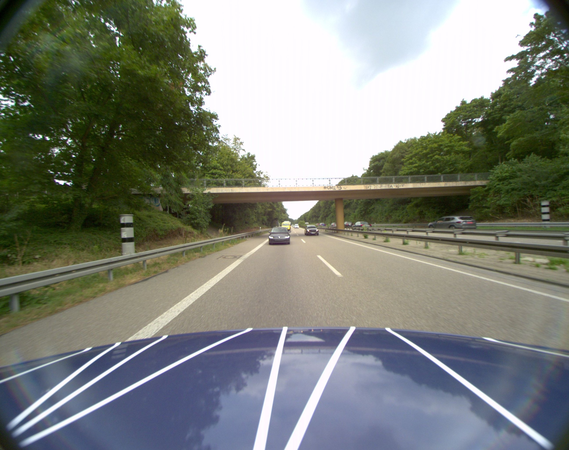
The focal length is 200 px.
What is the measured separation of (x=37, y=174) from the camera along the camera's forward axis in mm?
7487

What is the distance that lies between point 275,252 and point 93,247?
8737 millimetres

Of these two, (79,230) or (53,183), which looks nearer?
(53,183)

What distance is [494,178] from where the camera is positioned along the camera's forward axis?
2374 cm

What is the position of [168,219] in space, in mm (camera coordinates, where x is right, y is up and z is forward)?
(-9659, 660, 16424)

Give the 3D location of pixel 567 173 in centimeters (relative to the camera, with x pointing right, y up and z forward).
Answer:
(2665, 503, 1888)

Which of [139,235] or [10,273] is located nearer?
[10,273]

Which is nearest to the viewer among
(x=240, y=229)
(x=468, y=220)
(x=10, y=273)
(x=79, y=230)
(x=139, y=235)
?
(x=10, y=273)

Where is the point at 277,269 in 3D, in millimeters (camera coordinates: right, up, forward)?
(-304, -1591, 7526)

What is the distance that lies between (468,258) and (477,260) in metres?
0.40

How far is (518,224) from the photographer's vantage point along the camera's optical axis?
18.1 m

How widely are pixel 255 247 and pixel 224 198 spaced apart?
11.7 metres

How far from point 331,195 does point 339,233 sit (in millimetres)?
5140

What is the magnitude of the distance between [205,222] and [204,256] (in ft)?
37.6

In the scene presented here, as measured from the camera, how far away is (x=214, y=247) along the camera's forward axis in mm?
13883

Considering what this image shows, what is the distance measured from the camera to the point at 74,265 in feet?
20.7

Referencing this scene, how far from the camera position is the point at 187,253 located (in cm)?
1036

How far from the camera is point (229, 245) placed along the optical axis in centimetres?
1681

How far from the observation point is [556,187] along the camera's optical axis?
17961mm

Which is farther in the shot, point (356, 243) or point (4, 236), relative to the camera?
point (356, 243)

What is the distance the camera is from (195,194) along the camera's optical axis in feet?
63.6

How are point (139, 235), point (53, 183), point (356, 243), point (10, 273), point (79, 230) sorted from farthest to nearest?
1. point (356, 243)
2. point (139, 235)
3. point (79, 230)
4. point (53, 183)
5. point (10, 273)

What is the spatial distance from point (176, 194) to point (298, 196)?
46.5 feet
